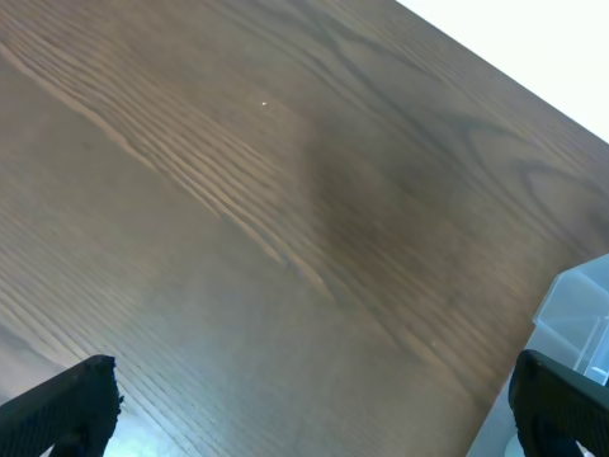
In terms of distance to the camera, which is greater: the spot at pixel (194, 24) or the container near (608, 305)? spot at pixel (194, 24)
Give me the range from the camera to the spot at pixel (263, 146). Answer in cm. 43.5
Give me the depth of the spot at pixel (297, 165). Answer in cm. 43.4
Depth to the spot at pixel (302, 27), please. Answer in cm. 48.4
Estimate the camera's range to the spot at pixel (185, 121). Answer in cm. 43.2
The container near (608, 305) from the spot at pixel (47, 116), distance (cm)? 53.3
